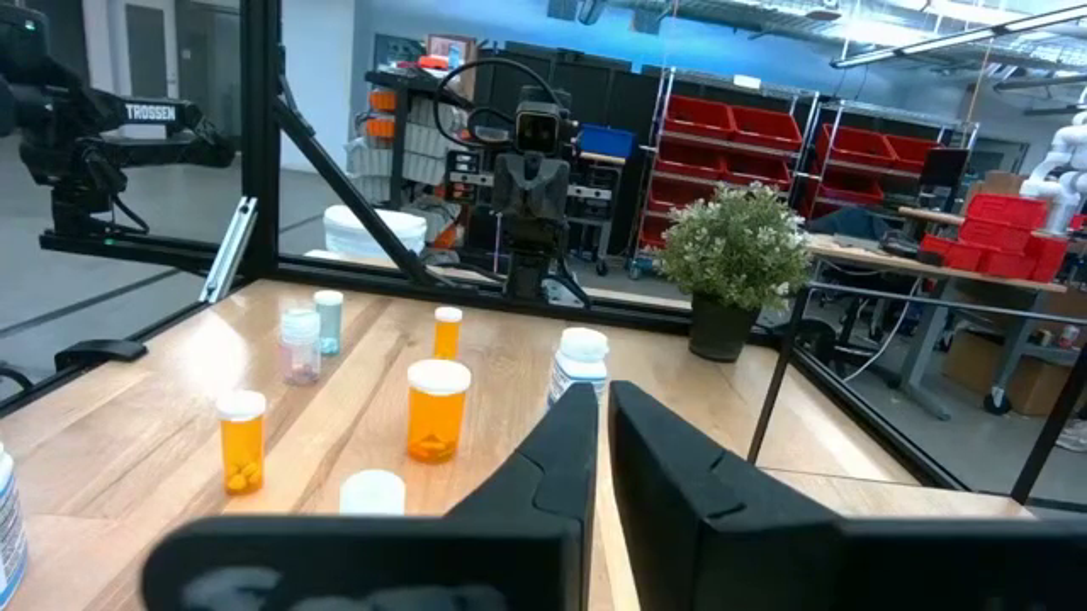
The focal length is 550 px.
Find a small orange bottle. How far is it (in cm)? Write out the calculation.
Position in the image: (240, 406)
Endpoints: (242, 391), (242, 493)
Span in the image = 493 - 391 = 102 px
Physical span: about 6.5 cm
Distance = focal length * physical span / span in the image = 550 * 6.5 / 102 = 35.0 cm
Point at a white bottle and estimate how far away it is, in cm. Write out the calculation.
Position in the image: (580, 365)
Endpoints: (552, 368), (605, 368)
Span in the image = 605 - 552 = 53 px
Physical span: about 4.5 cm
Distance = focal length * physical span / span in the image = 550 * 4.5 / 53 = 46.7 cm
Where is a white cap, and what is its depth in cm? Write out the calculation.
Position in the image: (371, 491)
Endpoints: (340, 493), (405, 493)
Span in the image = 405 - 340 = 65 px
Physical span: about 3.1 cm
Distance = focal length * physical span / span in the image = 550 * 3.1 / 65 = 26.2 cm
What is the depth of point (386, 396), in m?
0.49
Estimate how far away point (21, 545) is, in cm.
26.7
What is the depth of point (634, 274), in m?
4.64
